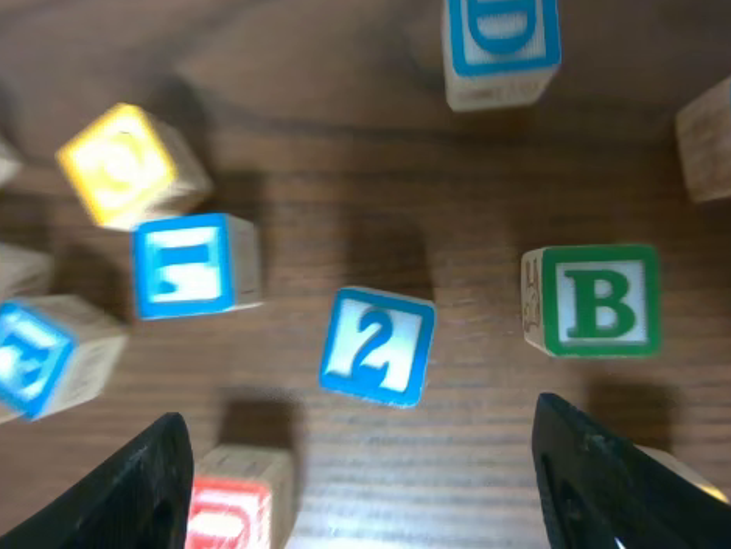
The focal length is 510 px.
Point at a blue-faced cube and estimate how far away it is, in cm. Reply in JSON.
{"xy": [195, 251], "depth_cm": 15.4}
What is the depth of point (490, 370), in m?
0.169
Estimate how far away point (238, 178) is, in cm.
18.5
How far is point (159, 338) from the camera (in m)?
0.187
